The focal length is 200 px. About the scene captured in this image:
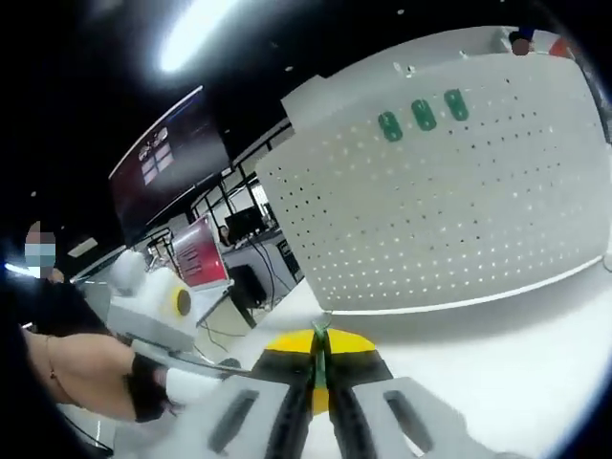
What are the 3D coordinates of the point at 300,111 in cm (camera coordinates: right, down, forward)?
(-25.8, -184.2, 260.6)

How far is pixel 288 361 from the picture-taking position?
0.07m

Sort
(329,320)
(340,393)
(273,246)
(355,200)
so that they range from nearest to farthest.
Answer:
(340,393), (355,200), (329,320), (273,246)

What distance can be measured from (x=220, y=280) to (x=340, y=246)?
46.9 centimetres

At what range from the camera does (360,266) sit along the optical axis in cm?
35.6

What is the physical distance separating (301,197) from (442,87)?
29.5 cm

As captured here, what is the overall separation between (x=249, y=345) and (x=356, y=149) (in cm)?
49.9

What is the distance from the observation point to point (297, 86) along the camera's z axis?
2.43 m

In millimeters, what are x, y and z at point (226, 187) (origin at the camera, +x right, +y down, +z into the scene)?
(-2492, -1277, 4987)

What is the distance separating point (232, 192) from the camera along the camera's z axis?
4913mm

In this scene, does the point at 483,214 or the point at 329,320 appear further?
the point at 329,320

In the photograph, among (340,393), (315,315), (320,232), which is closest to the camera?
(340,393)

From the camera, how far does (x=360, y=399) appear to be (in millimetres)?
45

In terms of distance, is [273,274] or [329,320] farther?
[273,274]

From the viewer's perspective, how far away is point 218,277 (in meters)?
0.62

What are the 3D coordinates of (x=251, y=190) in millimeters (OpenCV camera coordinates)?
(-1598, -1069, 4637)

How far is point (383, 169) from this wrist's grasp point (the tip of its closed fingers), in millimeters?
220

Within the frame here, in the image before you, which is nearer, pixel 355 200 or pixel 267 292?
pixel 355 200

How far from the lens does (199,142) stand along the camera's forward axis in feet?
1.60

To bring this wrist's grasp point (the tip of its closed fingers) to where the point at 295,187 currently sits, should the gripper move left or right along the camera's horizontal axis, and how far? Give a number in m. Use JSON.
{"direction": "left", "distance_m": 0.051}

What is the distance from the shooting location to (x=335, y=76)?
2.21 m

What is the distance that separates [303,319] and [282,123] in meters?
3.86

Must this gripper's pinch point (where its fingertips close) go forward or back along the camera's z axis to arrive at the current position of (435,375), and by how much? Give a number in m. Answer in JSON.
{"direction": "forward", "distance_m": 0.062}

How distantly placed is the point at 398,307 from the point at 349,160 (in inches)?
11.03

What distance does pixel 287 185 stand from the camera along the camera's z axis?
36.2 centimetres

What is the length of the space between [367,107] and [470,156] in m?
0.16

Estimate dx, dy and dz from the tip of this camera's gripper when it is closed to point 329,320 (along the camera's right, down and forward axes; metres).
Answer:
(0.015, 0.139, 0.301)
